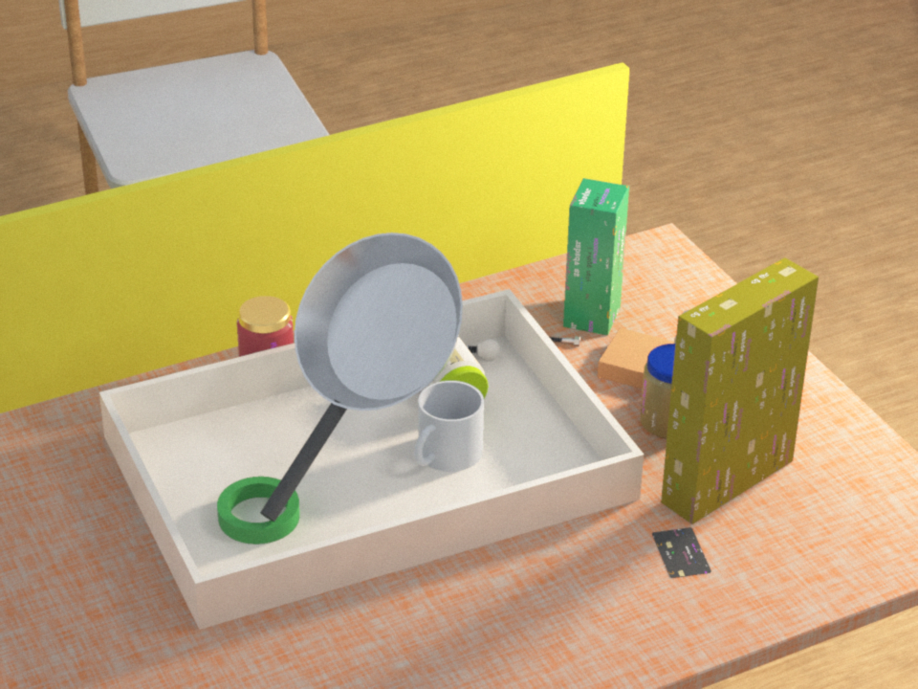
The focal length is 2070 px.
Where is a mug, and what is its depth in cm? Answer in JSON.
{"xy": [449, 426], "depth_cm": 267.8}
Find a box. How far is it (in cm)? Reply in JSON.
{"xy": [737, 388], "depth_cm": 256.8}
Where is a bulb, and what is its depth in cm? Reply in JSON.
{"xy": [486, 349], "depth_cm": 290.1}
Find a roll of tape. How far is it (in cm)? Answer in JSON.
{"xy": [255, 529], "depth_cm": 259.1}
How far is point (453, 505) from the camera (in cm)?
255.9
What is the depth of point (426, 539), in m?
2.564
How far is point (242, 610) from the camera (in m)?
2.498
